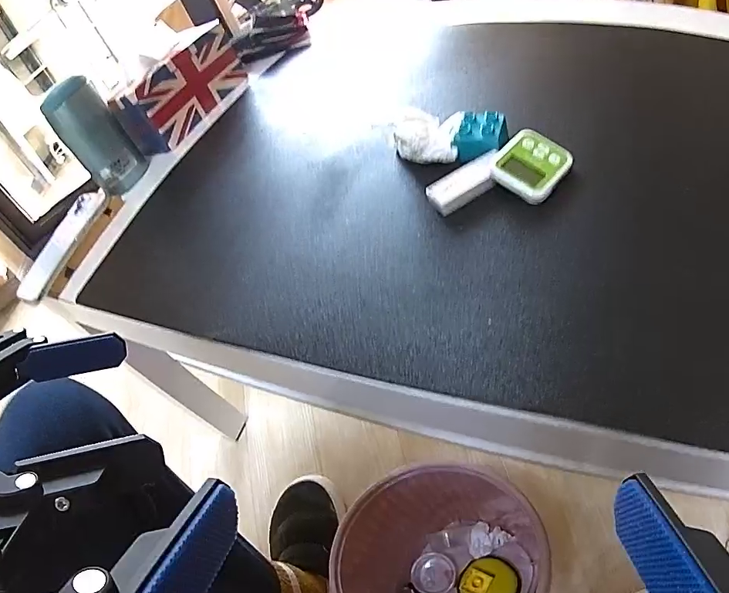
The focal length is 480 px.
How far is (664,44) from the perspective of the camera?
13.68 inches

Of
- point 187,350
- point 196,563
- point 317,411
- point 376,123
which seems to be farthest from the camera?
point 317,411

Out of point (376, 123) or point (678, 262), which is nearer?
point (678, 262)

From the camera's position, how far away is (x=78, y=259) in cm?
44.8

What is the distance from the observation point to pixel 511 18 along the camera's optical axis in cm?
46.0

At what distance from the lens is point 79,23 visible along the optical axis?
222.3cm

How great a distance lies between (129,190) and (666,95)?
0.552 m

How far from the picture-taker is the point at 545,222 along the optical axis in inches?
10.10

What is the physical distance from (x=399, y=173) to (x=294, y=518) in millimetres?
499

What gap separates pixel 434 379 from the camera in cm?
22.1

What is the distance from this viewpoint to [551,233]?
0.821ft

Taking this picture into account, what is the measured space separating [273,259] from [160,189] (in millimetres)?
233

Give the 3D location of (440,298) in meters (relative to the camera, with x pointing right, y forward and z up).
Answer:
(0.040, 0.250, -0.001)

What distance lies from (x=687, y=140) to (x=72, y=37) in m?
3.287

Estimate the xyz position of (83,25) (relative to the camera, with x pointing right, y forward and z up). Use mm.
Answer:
(-1807, 2248, 1748)

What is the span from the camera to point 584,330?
0.208 meters

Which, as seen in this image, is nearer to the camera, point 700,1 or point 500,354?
point 500,354

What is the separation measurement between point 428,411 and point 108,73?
3231 millimetres

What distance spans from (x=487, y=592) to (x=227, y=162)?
0.567 m

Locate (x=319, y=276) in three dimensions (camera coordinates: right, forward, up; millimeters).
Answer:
(-28, 292, 13)

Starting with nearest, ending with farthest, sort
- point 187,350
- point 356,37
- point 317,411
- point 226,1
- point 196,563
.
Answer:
point 196,563 → point 187,350 → point 356,37 → point 317,411 → point 226,1

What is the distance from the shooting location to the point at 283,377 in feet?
0.916

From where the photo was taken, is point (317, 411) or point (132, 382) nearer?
point (317, 411)
